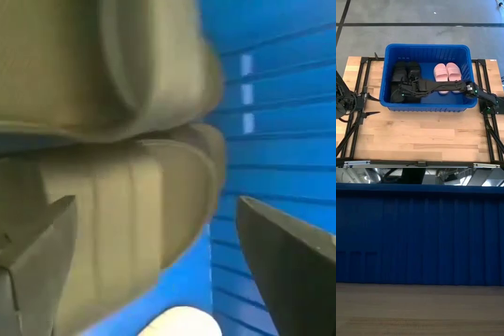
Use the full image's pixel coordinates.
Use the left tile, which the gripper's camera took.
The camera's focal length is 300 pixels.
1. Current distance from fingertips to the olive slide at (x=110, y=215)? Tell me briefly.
Approximately 64 mm.
